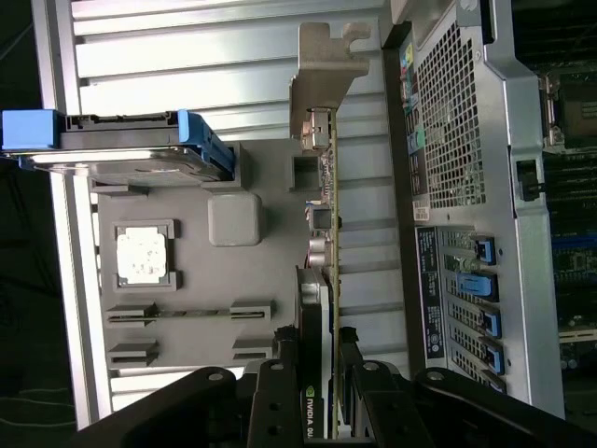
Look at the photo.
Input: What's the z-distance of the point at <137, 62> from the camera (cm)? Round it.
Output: 34 centimetres
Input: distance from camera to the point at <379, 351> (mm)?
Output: 344 millimetres
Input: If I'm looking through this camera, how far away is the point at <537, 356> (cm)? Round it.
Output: 18 centimetres
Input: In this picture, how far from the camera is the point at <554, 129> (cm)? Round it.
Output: 32 centimetres
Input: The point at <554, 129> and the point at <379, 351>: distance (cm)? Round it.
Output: 25 centimetres
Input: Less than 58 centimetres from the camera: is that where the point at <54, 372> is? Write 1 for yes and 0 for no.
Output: 0
